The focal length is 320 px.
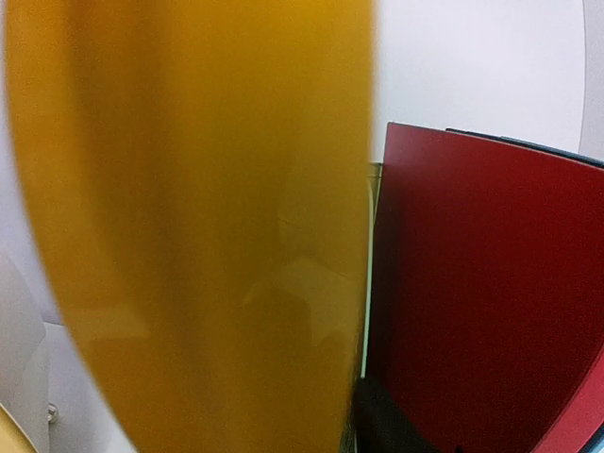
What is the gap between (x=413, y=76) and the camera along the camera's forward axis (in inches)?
13.83

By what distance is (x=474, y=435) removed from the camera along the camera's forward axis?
0.292 ft

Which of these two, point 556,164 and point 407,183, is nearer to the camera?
point 556,164

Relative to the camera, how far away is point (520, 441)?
6.6 centimetres

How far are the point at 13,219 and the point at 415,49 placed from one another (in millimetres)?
636

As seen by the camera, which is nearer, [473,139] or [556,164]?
[556,164]

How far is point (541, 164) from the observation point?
7.2 centimetres

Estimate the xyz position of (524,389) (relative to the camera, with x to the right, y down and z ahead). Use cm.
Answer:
(6.8, 4.8, 7.1)

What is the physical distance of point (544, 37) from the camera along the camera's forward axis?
1.068 feet

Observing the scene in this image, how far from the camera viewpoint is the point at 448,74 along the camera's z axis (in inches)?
13.78

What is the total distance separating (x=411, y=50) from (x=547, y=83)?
238 mm

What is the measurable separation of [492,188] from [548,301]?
4.4 centimetres

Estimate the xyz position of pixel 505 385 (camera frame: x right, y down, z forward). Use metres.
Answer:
(0.067, 0.050, 0.080)

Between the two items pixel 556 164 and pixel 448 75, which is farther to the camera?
pixel 448 75

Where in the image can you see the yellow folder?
(189,236)

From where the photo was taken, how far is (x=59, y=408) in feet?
0.923

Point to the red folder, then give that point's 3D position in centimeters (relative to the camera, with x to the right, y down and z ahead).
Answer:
(482, 283), at (6.6, 2.0, 10.1)

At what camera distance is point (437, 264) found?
13.7 cm

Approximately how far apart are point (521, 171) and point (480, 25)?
39.2 centimetres
